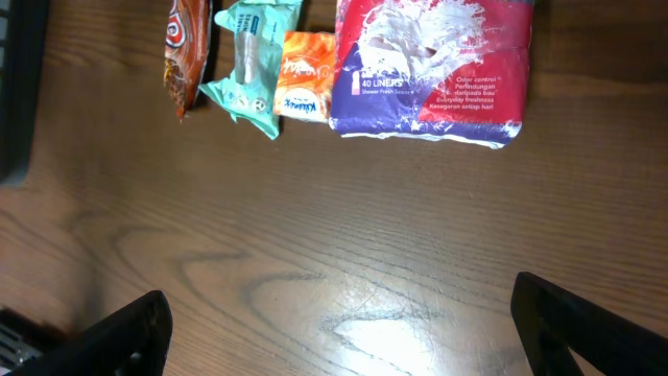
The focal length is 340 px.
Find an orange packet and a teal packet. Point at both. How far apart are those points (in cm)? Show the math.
Orange packet: at (303, 99), depth ≈ 27.8 cm
Teal packet: at (261, 20), depth ≈ 29.1 cm
Gap across the image ≈ 8.1 cm
Depth gap = 29.1 − 27.8 = 1.3 cm
Total distance = √(gap across the image² + depth gap²) = √(8.1² + 1.3²) = 8.2 cm
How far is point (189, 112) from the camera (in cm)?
37.1
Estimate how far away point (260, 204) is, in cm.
33.9
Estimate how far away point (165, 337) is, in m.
0.094
